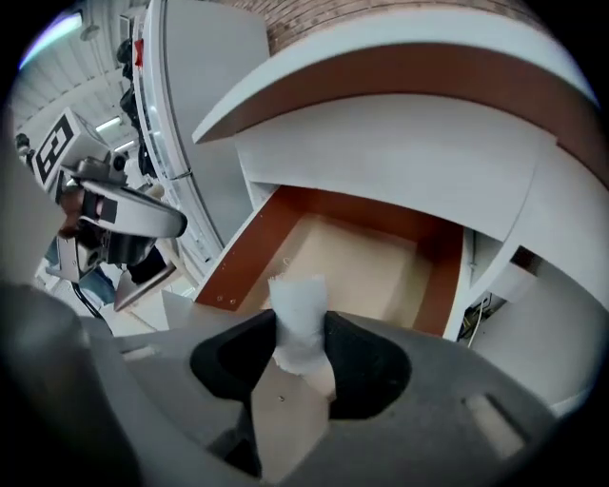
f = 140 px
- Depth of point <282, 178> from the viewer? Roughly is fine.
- 7 inches.
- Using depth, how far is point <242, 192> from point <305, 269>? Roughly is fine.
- 21 inches.
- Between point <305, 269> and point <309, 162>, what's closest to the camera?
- Point <309, 162>.
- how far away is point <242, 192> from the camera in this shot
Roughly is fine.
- 24 inches.
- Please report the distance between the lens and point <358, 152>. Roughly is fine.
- 4 inches.
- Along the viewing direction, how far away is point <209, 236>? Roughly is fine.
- 22 inches.
